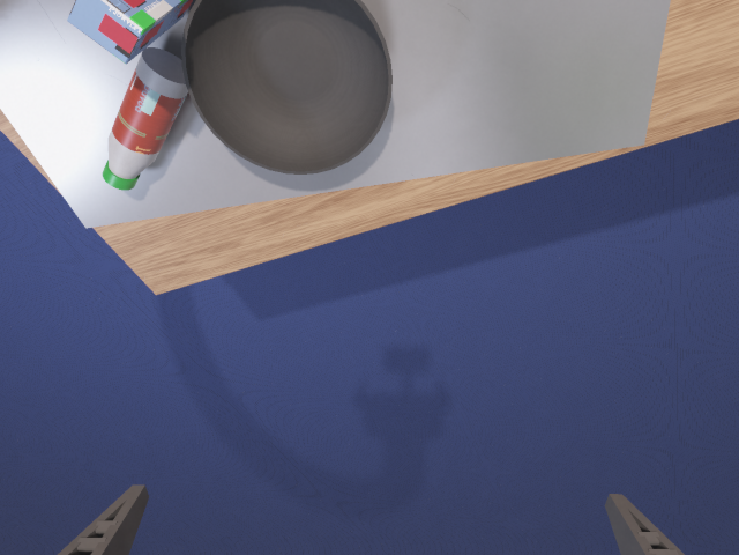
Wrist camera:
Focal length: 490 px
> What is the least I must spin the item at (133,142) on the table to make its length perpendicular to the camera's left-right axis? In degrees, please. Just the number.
33
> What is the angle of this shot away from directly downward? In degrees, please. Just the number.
42
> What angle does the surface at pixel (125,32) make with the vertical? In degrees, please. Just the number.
90
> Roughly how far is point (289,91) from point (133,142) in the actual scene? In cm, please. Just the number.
14.2
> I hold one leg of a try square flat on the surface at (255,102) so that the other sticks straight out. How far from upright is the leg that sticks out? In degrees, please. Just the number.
30
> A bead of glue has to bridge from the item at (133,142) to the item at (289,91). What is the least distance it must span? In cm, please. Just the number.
1.0
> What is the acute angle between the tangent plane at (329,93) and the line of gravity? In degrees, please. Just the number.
86
